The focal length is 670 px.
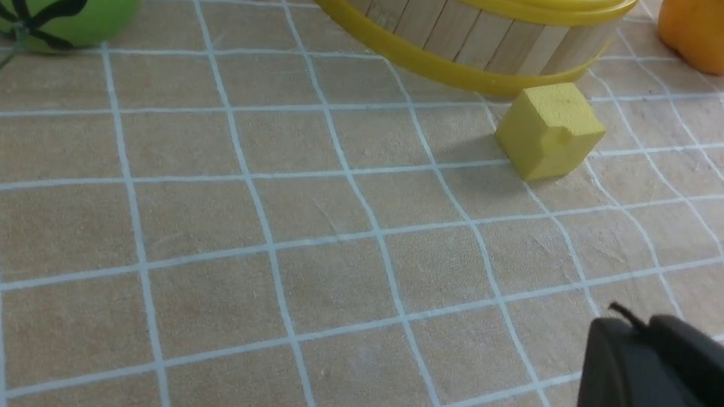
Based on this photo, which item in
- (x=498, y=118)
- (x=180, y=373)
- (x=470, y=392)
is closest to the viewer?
(x=180, y=373)

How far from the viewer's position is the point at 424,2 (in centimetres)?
34.3

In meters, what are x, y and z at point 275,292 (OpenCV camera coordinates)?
(-0.034, 0.035, 0.264)

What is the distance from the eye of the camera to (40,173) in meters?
0.262

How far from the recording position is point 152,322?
0.242 m

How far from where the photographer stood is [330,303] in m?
0.269

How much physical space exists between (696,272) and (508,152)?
0.376 ft

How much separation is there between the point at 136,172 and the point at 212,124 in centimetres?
4.3

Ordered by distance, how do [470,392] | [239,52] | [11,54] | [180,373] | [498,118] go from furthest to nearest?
[498,118], [239,52], [11,54], [470,392], [180,373]

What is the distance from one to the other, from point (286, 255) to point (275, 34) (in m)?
0.135

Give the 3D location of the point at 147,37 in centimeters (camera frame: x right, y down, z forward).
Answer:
(-10.1, -7.9, 32.3)

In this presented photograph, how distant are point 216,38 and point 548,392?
22.6 cm

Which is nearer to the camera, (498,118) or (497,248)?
(497,248)

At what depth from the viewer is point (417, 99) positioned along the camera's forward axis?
1.177ft

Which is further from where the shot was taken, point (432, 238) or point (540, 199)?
point (540, 199)

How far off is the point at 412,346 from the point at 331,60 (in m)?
0.162

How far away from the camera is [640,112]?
417 mm

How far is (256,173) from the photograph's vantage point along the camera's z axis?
0.295 metres

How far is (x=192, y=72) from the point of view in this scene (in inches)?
12.56

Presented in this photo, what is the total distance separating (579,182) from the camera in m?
0.361

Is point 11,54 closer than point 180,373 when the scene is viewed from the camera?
No

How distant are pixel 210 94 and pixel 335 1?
0.099 metres

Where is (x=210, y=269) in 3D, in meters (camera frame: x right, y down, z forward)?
(-0.058, 0.025, 0.261)
